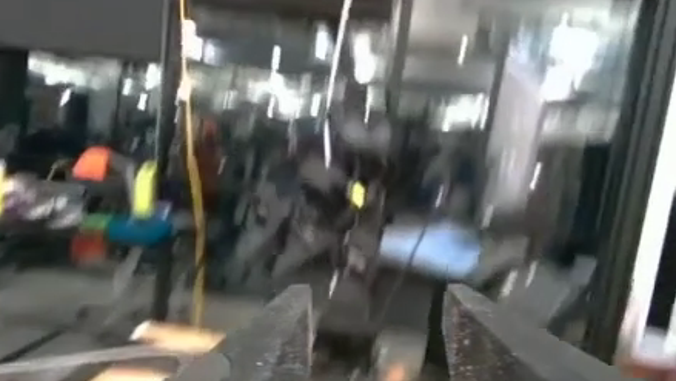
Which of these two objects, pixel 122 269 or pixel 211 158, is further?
pixel 211 158

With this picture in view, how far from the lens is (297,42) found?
11.487 feet

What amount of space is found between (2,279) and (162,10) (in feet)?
6.890

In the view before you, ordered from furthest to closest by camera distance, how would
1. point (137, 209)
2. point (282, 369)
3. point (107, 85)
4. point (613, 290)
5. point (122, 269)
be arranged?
1. point (107, 85)
2. point (122, 269)
3. point (137, 209)
4. point (613, 290)
5. point (282, 369)

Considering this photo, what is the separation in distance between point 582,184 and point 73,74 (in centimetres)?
359.5

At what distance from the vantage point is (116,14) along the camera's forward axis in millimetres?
3144

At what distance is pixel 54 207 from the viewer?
213.4cm

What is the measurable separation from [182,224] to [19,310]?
1.409 meters

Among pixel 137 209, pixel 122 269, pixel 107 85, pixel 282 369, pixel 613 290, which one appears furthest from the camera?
pixel 107 85

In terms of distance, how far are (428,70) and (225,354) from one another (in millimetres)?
3526

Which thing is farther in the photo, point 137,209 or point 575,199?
point 575,199

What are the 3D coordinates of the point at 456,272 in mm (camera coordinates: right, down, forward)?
(272, 189, 1144)

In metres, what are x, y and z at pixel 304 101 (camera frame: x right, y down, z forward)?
(-0.243, -0.631, 3.585)

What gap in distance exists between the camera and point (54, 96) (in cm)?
338.7

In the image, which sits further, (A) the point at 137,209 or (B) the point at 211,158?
(B) the point at 211,158

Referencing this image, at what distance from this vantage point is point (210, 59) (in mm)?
3512

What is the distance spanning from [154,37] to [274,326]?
3.447 metres

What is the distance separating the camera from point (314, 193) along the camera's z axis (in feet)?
1.956

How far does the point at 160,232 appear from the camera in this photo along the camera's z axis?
2016mm

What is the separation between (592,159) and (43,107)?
12.454 ft

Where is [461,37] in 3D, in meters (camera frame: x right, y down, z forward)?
(0.826, -1.020, 3.412)

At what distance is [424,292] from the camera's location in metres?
1.167

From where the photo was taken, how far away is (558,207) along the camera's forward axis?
138.42 inches
